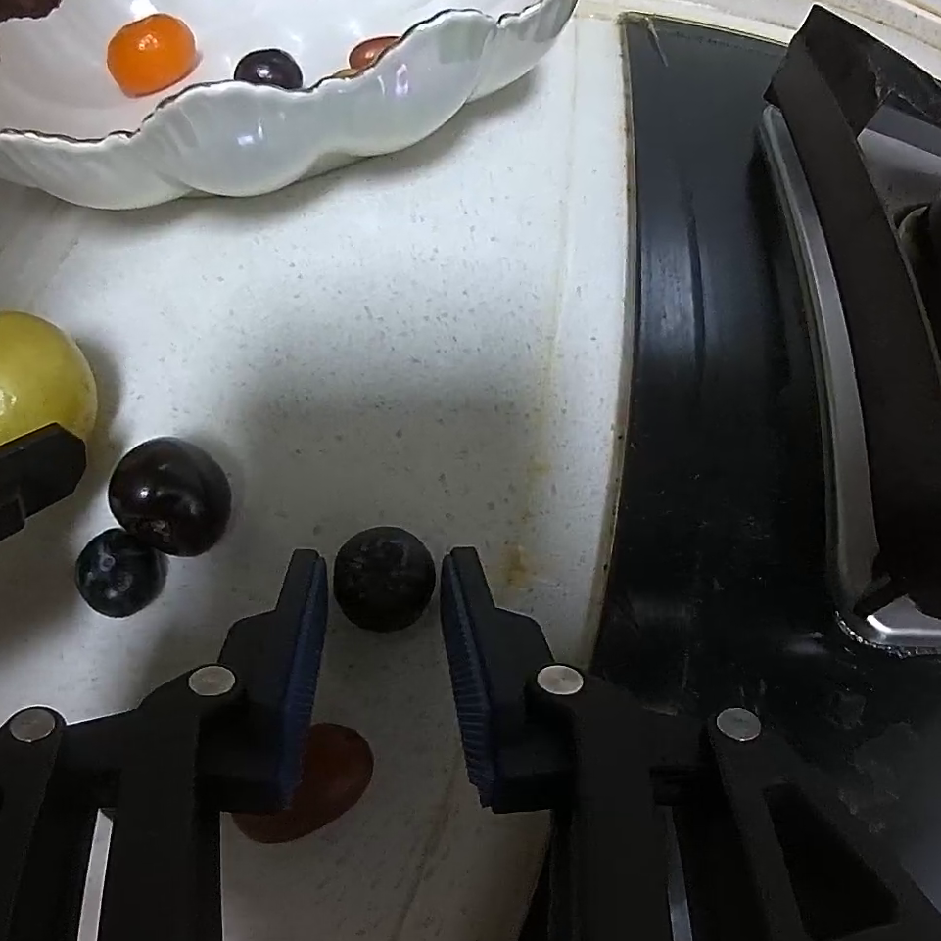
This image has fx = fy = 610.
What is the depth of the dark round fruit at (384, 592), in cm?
13.1
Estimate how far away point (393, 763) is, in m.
0.111
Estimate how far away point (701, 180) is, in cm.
18.0
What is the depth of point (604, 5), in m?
0.269
